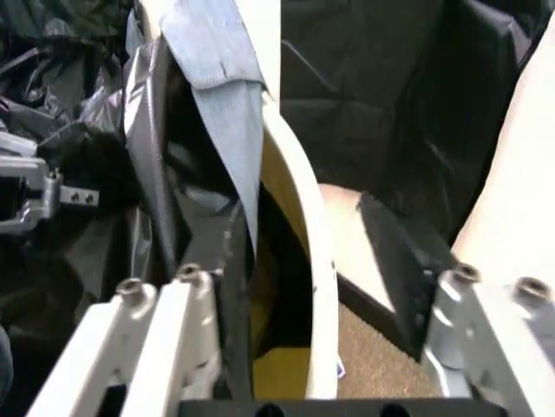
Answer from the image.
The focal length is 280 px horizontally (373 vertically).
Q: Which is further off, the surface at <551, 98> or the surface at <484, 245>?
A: The surface at <484, 245>.
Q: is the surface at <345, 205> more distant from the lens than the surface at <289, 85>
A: Yep.
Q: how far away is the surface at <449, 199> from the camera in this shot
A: 314 millimetres.
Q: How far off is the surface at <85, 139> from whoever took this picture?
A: 219 millimetres.
